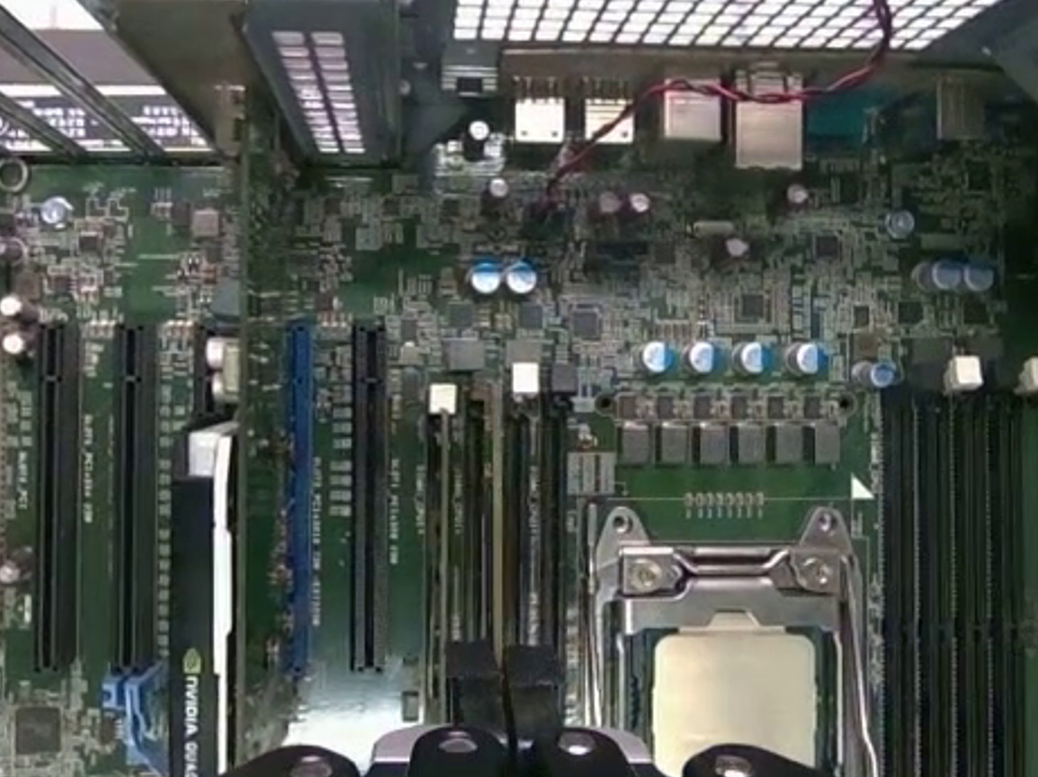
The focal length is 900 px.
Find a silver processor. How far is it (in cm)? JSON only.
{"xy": [732, 690], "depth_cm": 23.2}
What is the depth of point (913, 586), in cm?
23.8
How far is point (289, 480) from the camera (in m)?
0.213
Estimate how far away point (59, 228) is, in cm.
23.7
